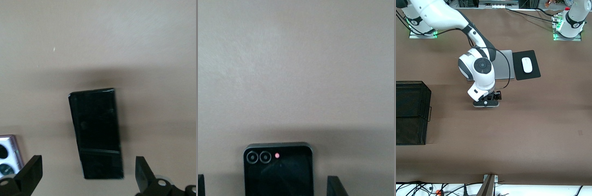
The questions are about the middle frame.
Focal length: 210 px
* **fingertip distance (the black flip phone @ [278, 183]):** 54mm.
